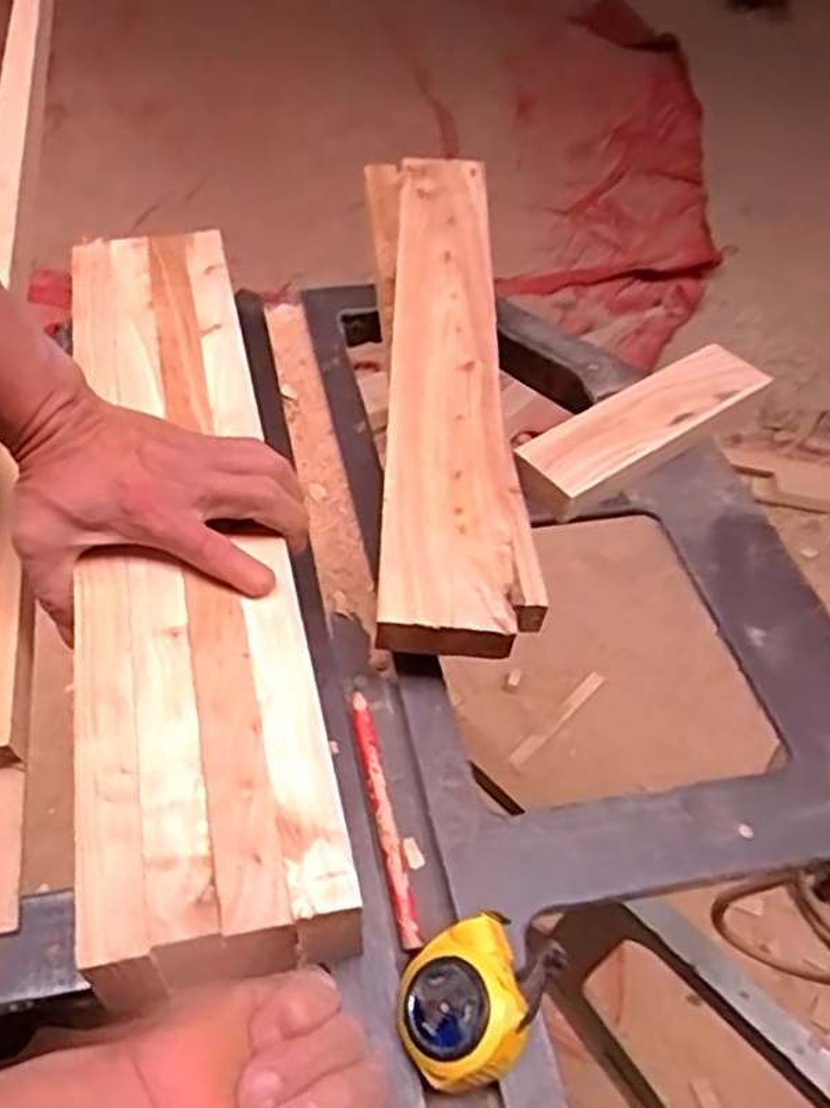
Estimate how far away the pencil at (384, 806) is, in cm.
45.4
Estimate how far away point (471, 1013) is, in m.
0.359
